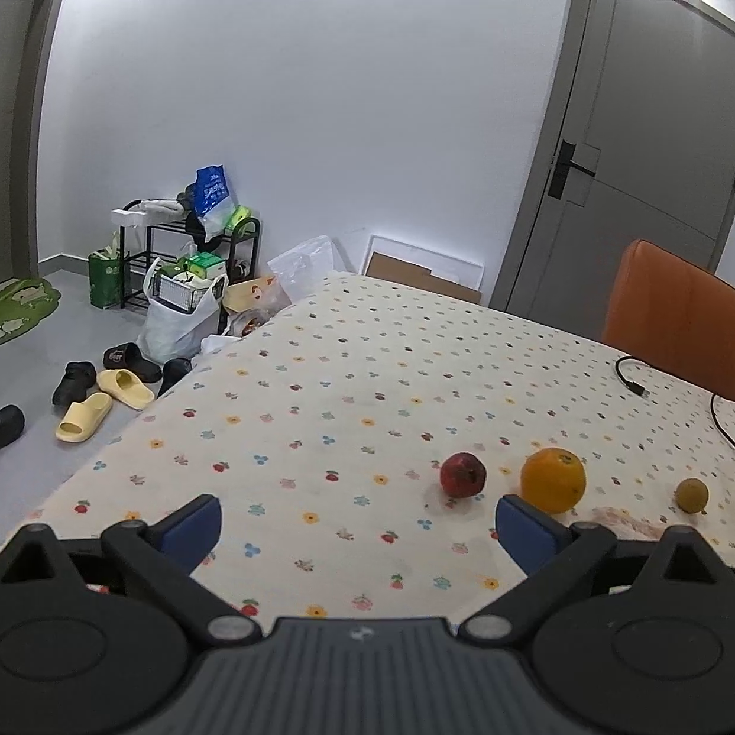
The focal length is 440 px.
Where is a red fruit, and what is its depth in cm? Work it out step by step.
Pixel: (462, 470)
Edges: (459, 453), (466, 497)
Size in the image = sqrt((466 - 459)^2 + (497 - 453)^2) = 45 px
Actual size ≈ 2.3 cm
Depth = focal length * actual size / size in the image = 440 * 2.3 / 45 = 22.5 cm
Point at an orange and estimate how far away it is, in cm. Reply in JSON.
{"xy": [554, 473], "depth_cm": 21.8}
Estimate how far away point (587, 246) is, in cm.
146.1
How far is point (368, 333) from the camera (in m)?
0.382
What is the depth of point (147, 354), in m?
1.597
